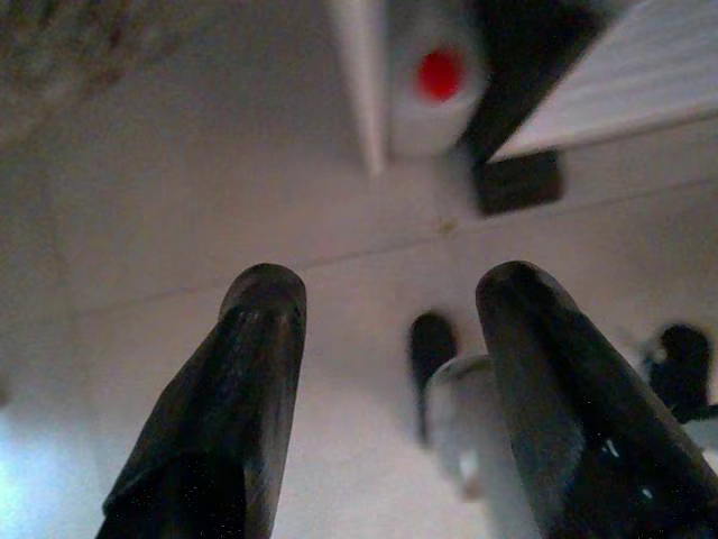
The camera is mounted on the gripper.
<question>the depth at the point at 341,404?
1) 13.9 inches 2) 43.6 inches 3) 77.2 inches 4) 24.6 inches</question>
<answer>4</answer>
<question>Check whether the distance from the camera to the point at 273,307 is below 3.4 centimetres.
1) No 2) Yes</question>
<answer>1</answer>
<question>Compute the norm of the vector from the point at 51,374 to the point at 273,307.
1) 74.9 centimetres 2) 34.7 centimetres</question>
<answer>1</answer>
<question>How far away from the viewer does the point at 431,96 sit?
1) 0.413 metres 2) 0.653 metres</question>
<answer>1</answer>
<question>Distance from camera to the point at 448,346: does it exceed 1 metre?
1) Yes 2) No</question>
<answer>2</answer>
